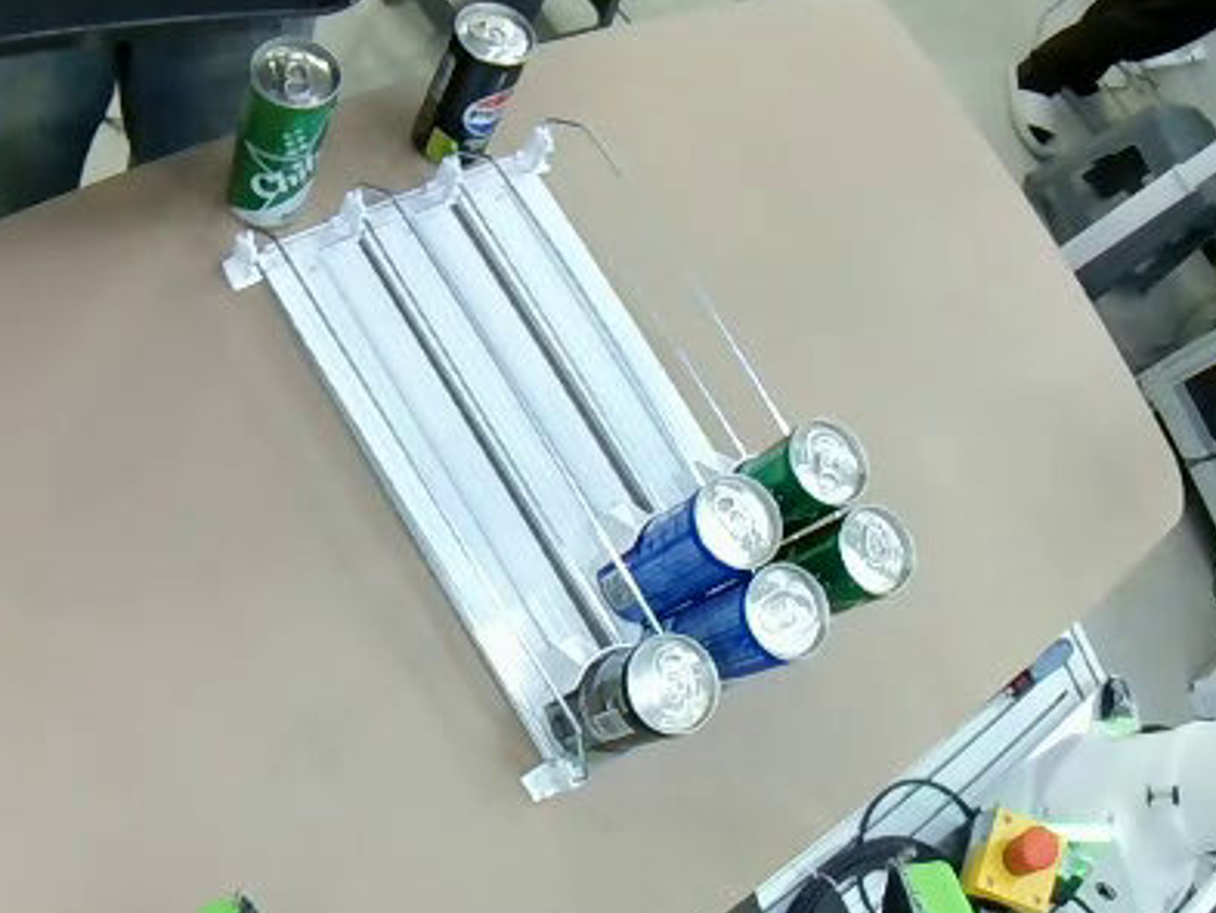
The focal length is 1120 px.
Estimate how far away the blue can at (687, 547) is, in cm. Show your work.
True span ~ 4.8 cm
Endpoints: (666, 513), (714, 588)
Span in pixels = sqrt((714 - 666)**2 + (588 - 513)**2) = 89 px
Depth = focal length * true span / span in pixels = 1120 * 4.8 / 89 = 60.4 cm
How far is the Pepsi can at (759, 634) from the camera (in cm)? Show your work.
True span ~ 4.6 cm
Endpoints: (734, 587), (776, 666)
Span in pixels = sqrt((776 - 734)**2 + (666 - 587)**2) = 89 px
Depth = focal length * true span / span in pixels = 1120 * 4.6 / 89 = 57.9 cm
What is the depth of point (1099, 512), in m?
0.863
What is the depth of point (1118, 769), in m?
0.865
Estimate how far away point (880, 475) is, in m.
0.791
